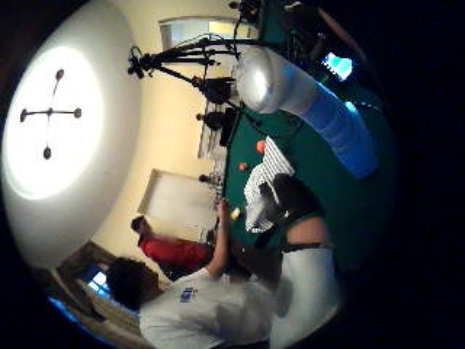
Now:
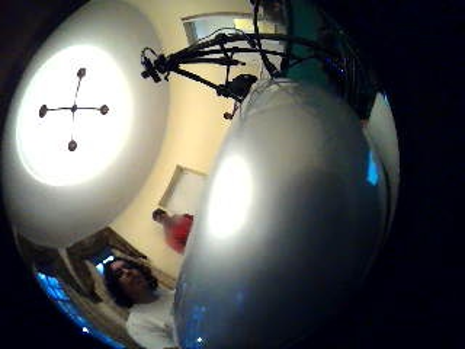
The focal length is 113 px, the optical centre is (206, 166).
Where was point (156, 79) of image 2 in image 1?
[140, 75]
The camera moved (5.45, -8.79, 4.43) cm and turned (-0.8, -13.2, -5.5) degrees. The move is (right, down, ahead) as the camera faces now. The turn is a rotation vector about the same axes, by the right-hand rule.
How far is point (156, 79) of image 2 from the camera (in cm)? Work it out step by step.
In image 1: (140, 75)
Lens distortion: too large to triangulate
Depth ~ 44.4 cm
